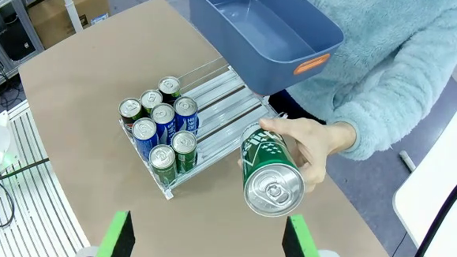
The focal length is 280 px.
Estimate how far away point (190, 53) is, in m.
0.860
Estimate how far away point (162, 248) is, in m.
0.613
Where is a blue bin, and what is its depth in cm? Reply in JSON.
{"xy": [271, 35], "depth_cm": 54.8}
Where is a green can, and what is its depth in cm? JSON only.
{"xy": [184, 142], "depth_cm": 57.3}
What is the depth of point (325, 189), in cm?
68.4
